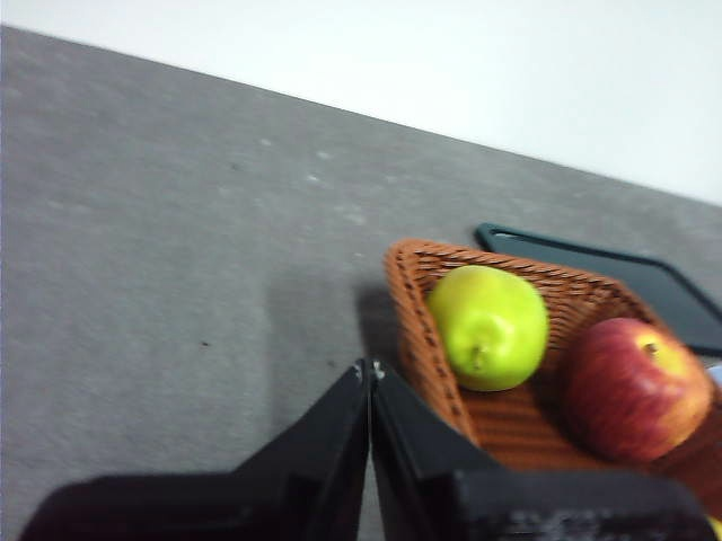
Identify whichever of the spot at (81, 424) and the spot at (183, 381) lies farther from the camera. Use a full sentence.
Of the spot at (81, 424) and the spot at (183, 381), the camera is farther from the spot at (183, 381).
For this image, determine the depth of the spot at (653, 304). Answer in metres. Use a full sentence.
The spot at (653, 304) sits 0.511 m from the camera.
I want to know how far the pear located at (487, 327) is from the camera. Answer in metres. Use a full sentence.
In camera coordinates, the pear located at (487, 327) has a depth of 0.258 m.
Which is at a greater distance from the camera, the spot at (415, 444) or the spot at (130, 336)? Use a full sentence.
From the camera's viewpoint, the farther of the spot at (415, 444) and the spot at (130, 336) is the spot at (130, 336).
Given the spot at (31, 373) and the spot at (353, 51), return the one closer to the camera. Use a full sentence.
Of the spot at (353, 51) and the spot at (31, 373), the one nearer the lens is the spot at (31, 373).
